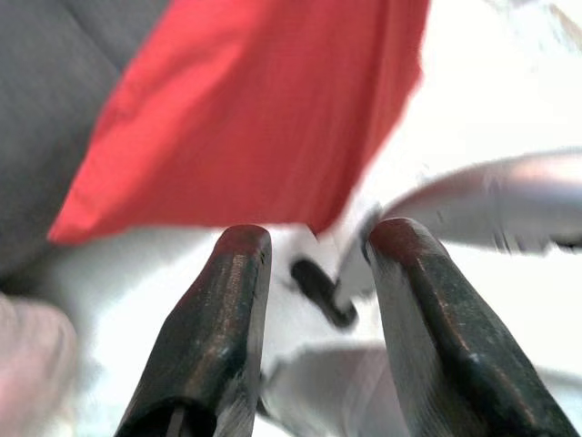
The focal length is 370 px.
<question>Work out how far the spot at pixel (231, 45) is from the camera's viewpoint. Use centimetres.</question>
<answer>21.8 centimetres</answer>
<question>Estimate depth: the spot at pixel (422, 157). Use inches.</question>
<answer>35.5 inches</answer>
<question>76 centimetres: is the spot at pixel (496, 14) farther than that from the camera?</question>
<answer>yes</answer>
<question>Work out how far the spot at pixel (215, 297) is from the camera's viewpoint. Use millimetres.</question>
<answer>65 millimetres</answer>
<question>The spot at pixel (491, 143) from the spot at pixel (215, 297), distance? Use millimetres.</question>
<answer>1022 millimetres</answer>
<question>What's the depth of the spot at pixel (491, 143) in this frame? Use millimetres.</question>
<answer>925 millimetres</answer>
